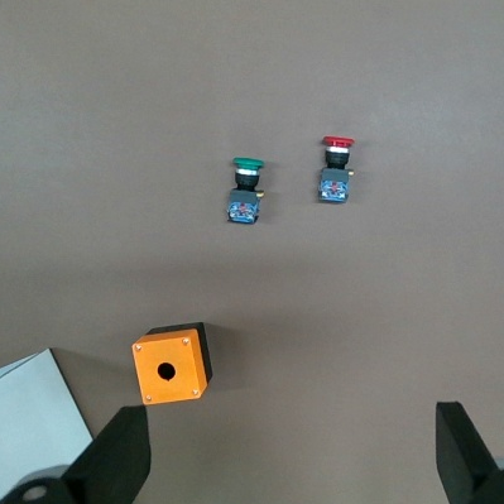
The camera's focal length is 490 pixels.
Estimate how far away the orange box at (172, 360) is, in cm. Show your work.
True size ≈ 9.0 cm
Endpoints: (166, 327), (179, 399)
Size in the image = √((179 − 166)² + (399 − 327)²) = 73 px
Distance from the camera = focal length × true size ÷ size in the image = 490 × 9.0 ÷ 73 = 60.4 cm
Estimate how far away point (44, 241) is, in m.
0.636
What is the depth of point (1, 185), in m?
0.627
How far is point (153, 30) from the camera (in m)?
0.601
